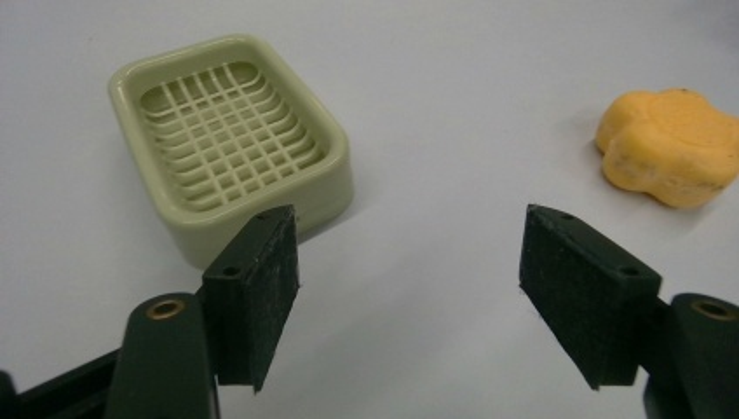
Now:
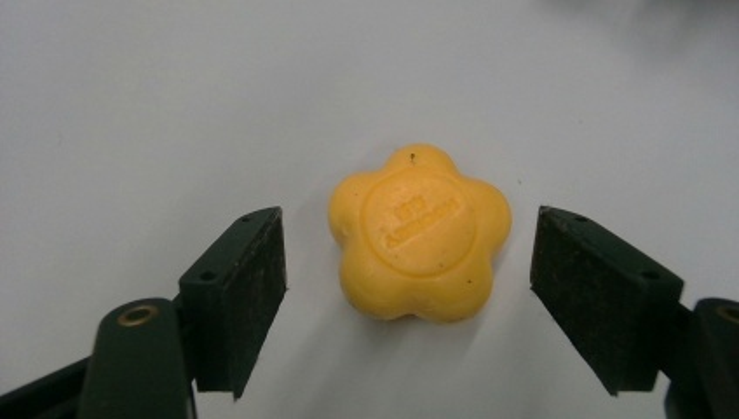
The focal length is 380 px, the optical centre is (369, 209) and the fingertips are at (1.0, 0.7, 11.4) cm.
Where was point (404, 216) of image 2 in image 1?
[679, 115]
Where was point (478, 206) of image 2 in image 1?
[732, 126]
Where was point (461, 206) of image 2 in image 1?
[720, 121]
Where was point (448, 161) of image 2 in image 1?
[706, 103]
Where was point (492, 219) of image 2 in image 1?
out of view
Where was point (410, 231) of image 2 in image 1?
[684, 122]
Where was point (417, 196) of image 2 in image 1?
[688, 108]
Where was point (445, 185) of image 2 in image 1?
[706, 110]
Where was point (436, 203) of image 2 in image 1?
[701, 115]
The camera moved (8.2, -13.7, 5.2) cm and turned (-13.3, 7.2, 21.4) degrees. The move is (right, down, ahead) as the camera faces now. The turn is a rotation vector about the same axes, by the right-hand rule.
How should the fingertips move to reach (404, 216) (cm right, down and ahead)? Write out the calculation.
Same point in image 1: (679, 115)
Lens distortion: small
Corrected for the turn = (679, 115) rotated by (13.3, -7.2, -21.4) degrees = (567, -78)
Disparity in y = -78 − 216 = -294 px
Pixels from centre = -78 − 209 = -287 px
Depth = (focal length × move down − pixels from centre × move ahead) ÷ disparity = (380 × (-13.7) − (-287) × 5.2) ÷ (-294) = (-5206 − (-1492.4)) ÷ (-294) = -3713.6 ÷ (-294) = 12.6 cm
Right of the camera = (x − centre x) × depth ÷ focal length = (404 − 369) × 12.6 ÷ 380 = 1.2 cm
Down from the camera = (y − centre y) × depth ÷ focal length = (216 − 209) × 12.6 ÷ 380 = 0.2 cm
Offset = (right, down, depth) − fingertips = (1.2, 0.2, 12.6) − (1.0, 0.7, 11.4) = (0.2, -0.5, 1.2) cm
Between the fingers? maybe
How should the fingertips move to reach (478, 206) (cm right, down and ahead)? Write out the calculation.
Same point in image 1: (732, 126)
Lens distortion: small
Corrected for the turn = (732, 126) rotated by (13.3, -7.2, -21.4) degrees = (616, -82)
Disparity in y = -82 − 206 = -288 px
Pixels from centre = -82 − 209 = -291 px
Depth = (focal length × move down − pixels from centre × move ahead) ÷ disparity = (380 × (-13.7) − (-291) × 5.2) ÷ (-288) = (-5206 − (-1513.2)) ÷ (-288) = -3692.8 ÷ (-288) = 12.8 cm
Right of the camera = (x − centre x) × depth ÷ focal length = (478 − 369) × 12.8 ÷ 380 = 3.7 cm
Down from the camera = (y − centre y) × depth ÷ focal length = (206 − 209) × 12.8 ÷ 380 = -0.1 cm
Offset = (right, down, depth) − fingertips = (3.7, -0.1, 12.8) − (1.0, 0.7, 11.4) = (2.7, -0.8, 1.4) cm
Between the fingers? no
